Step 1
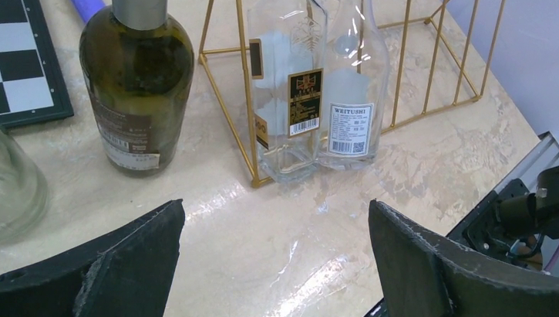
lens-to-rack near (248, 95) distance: 35.2 centimetres
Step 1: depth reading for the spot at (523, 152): 64.7 centimetres
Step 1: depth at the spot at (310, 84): 34.2 centimetres
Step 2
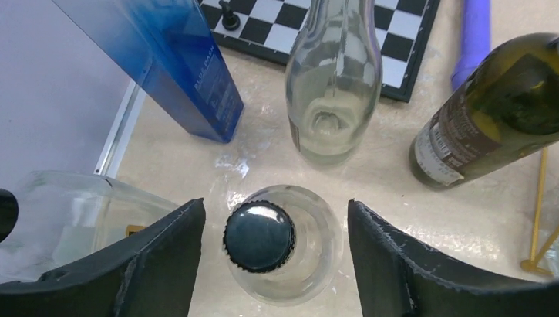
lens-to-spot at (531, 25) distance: 41.5 centimetres
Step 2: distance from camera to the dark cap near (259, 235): 12.7 centimetres
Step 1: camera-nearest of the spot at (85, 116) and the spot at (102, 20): The spot at (102, 20)
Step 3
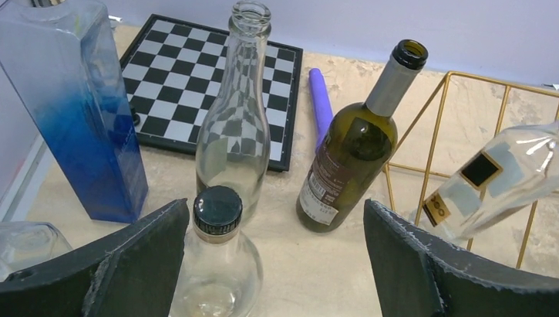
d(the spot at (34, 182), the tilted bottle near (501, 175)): 56.5 centimetres
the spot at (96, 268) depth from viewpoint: 7.9 centimetres
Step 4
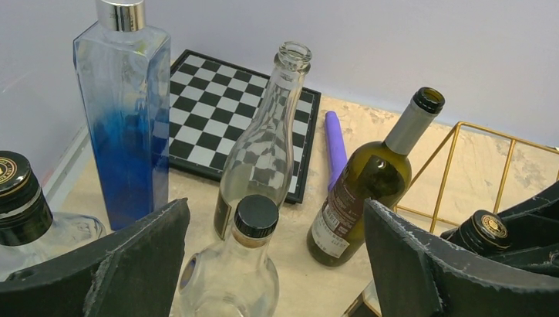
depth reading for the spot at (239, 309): 27.4 centimetres
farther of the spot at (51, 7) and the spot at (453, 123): The spot at (453, 123)
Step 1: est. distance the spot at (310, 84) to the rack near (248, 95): 6.8 centimetres
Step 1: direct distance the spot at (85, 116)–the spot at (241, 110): 18.3 centimetres
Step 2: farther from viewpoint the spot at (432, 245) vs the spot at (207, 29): The spot at (432, 245)
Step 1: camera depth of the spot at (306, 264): 41.0 centimetres
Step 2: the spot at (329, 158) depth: 35.1 centimetres
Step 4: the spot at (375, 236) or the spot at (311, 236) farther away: The spot at (311, 236)
